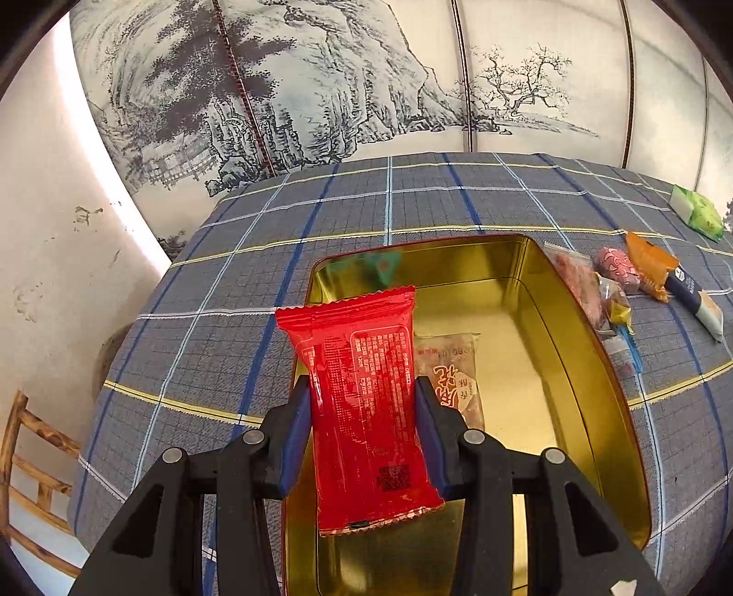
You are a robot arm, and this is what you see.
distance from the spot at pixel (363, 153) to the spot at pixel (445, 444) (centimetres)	67.0
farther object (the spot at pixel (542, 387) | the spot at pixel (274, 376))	spot at pixel (274, 376)
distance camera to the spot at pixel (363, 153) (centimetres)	60.0
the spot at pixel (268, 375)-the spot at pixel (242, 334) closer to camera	spot at pixel (268, 375)
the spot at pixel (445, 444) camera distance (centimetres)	7.6
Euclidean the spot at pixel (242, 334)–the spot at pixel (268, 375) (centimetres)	5.9
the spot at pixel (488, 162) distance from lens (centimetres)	42.2
